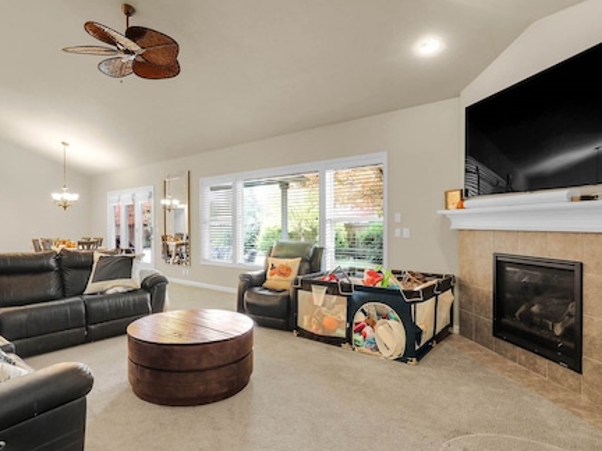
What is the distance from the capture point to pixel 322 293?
3.93 metres

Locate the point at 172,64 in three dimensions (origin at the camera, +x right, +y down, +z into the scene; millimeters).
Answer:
(-1149, -1414, 3149)

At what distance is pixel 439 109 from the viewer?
461cm

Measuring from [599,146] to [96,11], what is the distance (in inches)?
178

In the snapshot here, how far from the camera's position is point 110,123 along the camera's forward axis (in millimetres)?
6346

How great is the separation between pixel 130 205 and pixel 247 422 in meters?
8.04

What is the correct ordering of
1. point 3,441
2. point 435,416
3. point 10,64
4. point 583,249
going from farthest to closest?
point 10,64, point 583,249, point 435,416, point 3,441

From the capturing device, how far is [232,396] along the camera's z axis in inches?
104

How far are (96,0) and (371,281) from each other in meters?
3.87

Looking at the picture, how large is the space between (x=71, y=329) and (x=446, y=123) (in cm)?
468

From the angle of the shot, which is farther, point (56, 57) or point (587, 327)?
point (56, 57)

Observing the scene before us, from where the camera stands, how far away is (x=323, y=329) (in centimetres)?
391

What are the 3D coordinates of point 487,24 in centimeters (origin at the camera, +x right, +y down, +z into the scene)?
(152, -169, 337)

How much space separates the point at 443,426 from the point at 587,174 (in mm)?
2079

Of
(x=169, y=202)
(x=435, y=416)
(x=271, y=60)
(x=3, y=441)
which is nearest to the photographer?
(x=3, y=441)

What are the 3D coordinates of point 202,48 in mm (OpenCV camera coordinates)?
(-1099, -1944, 3968)

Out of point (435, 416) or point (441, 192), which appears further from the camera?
point (441, 192)

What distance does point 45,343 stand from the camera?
329cm

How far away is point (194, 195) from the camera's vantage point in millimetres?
7312

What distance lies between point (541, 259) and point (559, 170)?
2.40ft

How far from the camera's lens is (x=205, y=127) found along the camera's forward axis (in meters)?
5.98

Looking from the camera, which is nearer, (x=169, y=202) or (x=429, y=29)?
(x=429, y=29)

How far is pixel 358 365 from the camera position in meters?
3.37
